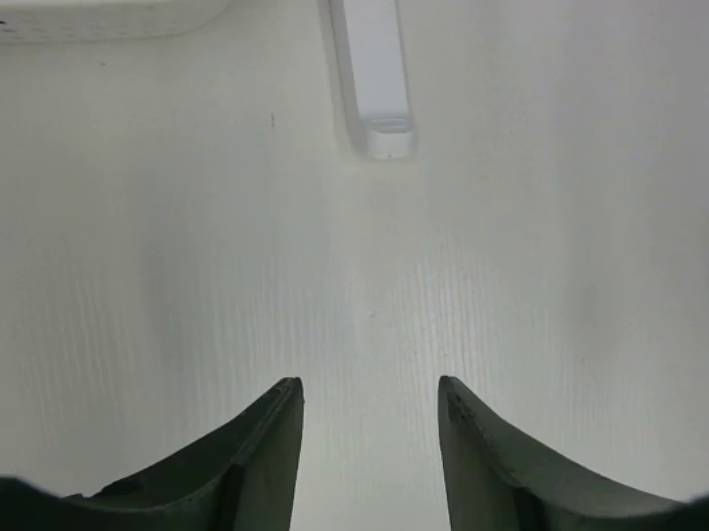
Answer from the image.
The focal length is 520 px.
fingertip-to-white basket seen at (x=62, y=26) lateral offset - left: 13.6 cm
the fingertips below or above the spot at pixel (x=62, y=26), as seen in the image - below
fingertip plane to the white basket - 16.2 cm
